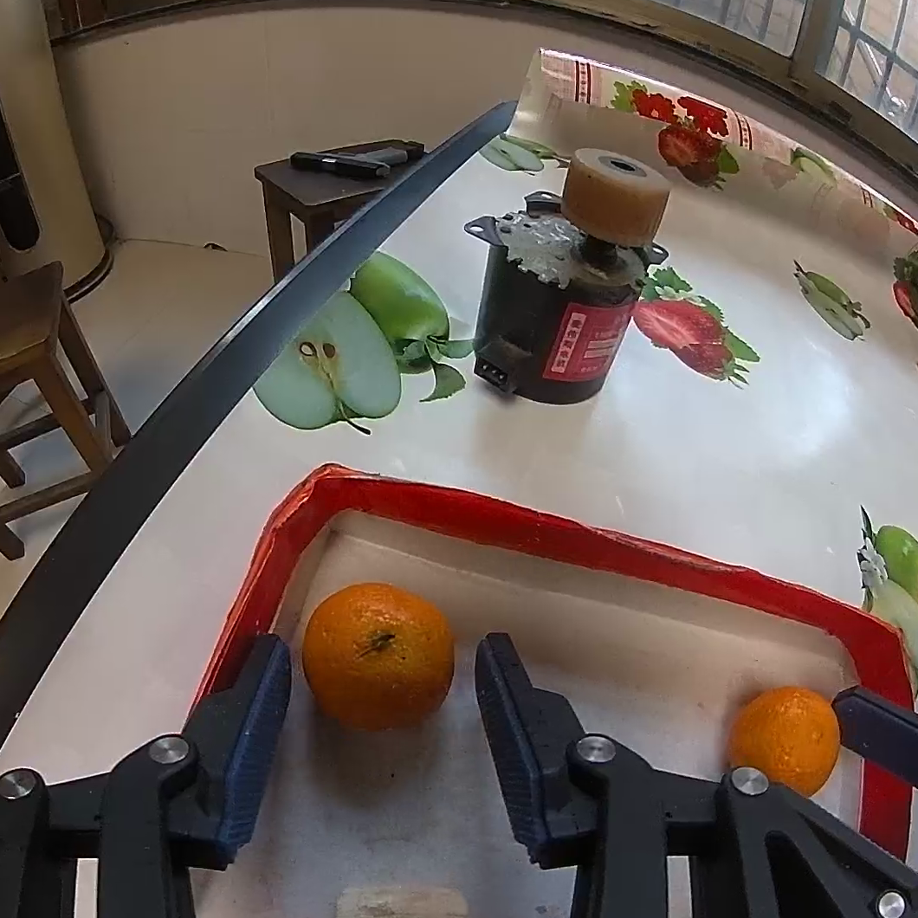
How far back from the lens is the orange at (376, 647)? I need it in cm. approximately 11 centimetres
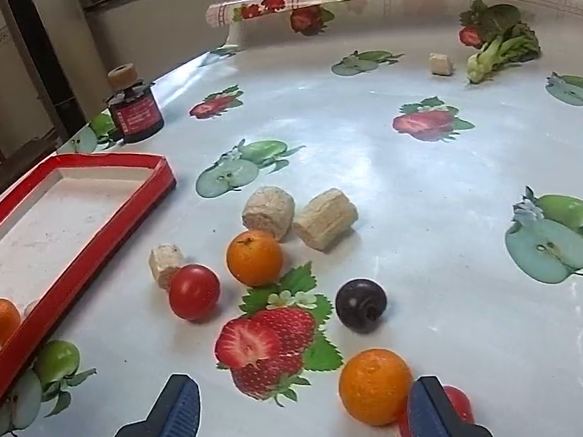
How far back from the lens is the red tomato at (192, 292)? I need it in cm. approximately 25 centimetres
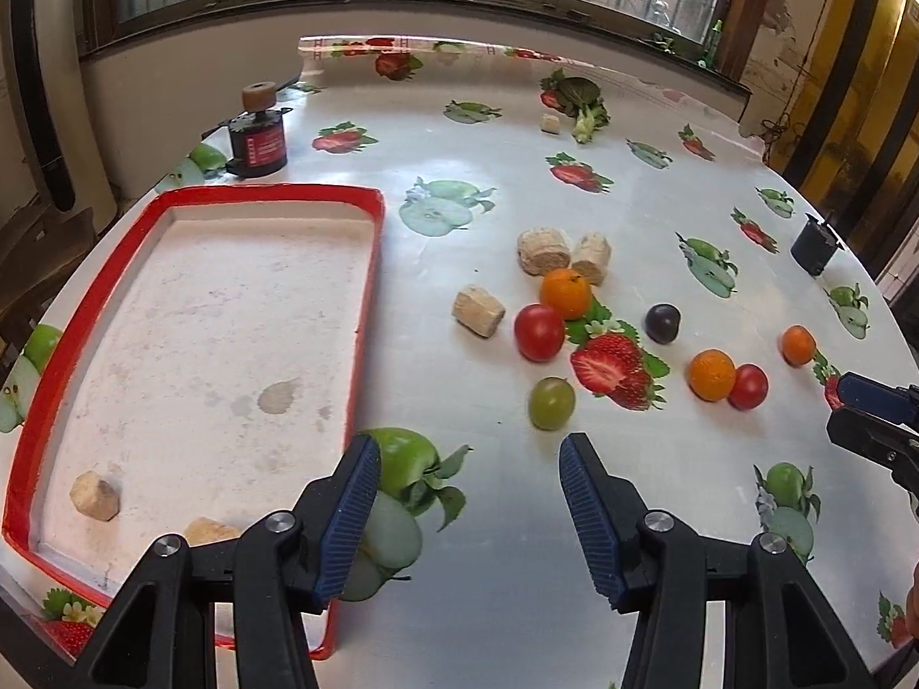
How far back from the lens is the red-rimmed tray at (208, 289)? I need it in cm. approximately 24 centimetres
